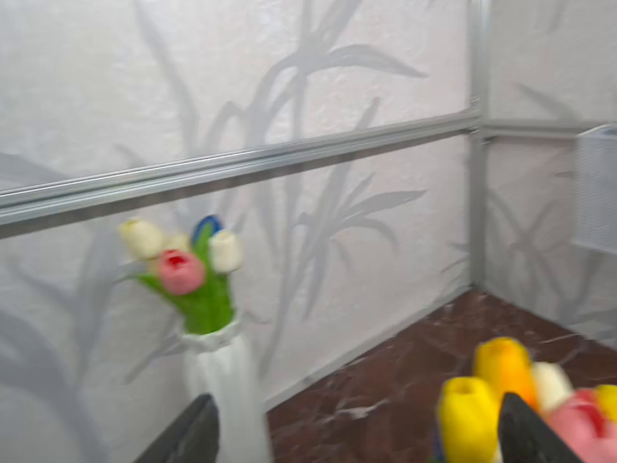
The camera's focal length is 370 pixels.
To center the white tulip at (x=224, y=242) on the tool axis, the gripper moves 138 mm left and 128 mm down.
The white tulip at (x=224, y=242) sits 336 mm from the gripper's fingertips.
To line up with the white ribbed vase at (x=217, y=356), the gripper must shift left.
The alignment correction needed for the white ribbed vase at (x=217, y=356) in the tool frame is 151 mm left and 239 mm down.
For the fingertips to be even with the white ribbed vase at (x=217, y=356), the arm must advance 236 mm.
